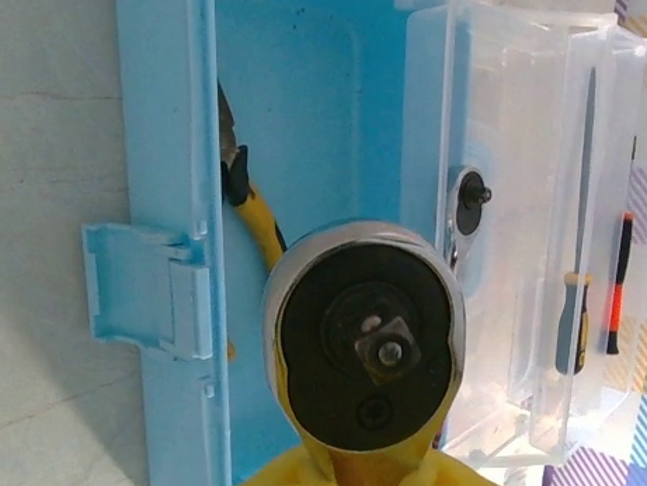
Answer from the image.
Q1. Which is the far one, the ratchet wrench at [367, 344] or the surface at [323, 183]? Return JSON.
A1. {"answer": "surface at [323, 183]"}

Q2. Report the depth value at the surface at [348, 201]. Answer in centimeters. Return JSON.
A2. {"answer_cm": 32.9}

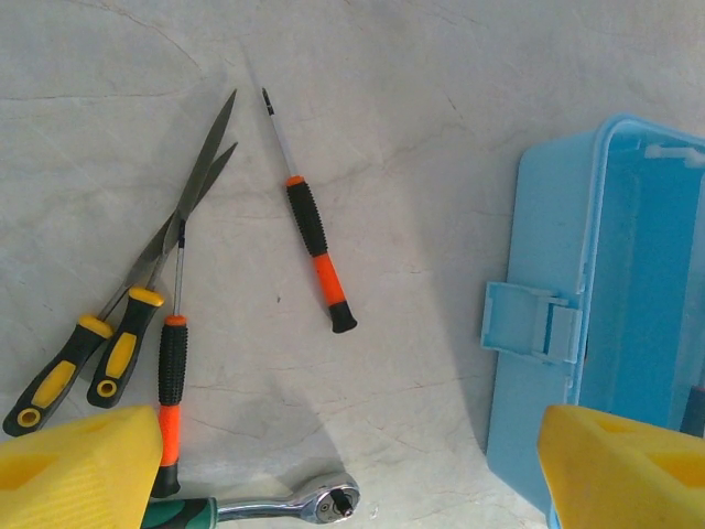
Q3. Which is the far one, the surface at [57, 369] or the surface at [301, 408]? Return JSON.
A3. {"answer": "surface at [301, 408]"}

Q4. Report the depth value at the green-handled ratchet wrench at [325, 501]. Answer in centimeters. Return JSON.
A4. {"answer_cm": 25.8}

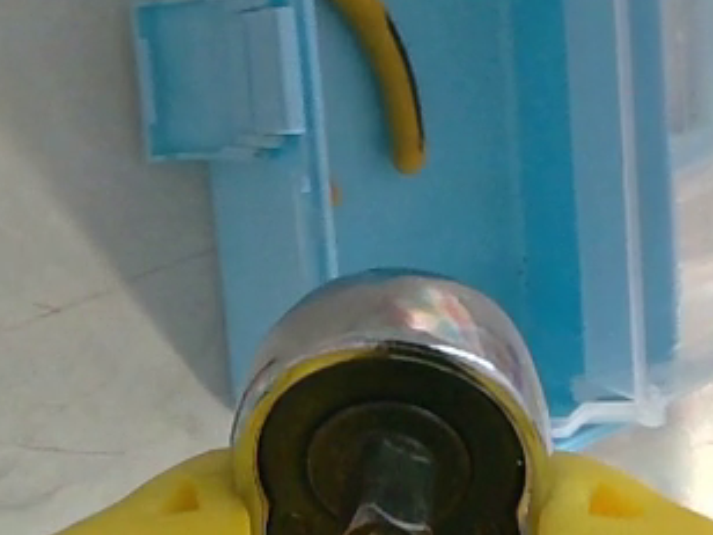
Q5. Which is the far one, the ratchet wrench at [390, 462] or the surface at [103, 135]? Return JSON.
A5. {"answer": "surface at [103, 135]"}

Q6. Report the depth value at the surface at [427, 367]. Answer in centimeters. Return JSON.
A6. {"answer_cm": 7.9}

